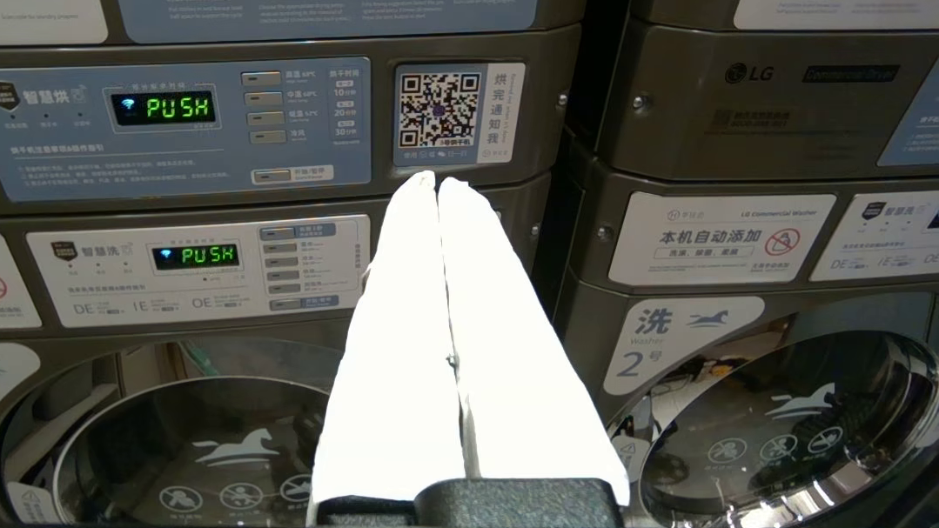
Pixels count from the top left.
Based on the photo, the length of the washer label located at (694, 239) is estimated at 19.2 centimetres.
